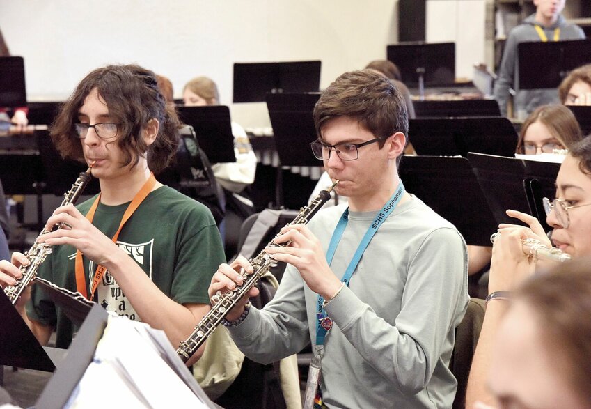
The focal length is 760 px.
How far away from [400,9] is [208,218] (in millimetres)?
7081

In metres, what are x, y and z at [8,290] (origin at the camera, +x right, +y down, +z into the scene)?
(-0.71, 0.21, 1.88)

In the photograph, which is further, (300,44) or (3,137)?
(300,44)

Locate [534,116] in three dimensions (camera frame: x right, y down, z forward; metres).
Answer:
(0.98, -0.36, 3.12)

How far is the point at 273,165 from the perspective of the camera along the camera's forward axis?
614 cm

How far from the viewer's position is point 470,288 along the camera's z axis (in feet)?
10.7

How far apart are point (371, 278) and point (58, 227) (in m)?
0.81

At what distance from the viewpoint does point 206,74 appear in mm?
8219

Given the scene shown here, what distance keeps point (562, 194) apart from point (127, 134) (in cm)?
114

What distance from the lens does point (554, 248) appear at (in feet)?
5.39

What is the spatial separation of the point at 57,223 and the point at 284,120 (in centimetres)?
225

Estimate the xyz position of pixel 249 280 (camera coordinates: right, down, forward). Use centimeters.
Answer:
(-11, 18, 177)

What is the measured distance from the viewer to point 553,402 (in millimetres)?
684

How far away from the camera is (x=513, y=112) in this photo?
23.1 feet

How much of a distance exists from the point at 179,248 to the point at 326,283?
1.84ft

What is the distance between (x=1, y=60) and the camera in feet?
17.8

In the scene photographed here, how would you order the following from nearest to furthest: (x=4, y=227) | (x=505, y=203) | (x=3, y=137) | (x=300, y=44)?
(x=505, y=203), (x=4, y=227), (x=3, y=137), (x=300, y=44)

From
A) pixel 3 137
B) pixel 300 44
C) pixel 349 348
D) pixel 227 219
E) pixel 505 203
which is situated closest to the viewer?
pixel 349 348

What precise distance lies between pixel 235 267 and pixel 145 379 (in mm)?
735

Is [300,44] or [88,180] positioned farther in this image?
[300,44]

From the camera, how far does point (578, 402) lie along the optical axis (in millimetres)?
674

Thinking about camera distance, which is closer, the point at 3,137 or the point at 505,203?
the point at 505,203

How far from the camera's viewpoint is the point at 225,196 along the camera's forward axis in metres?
4.80
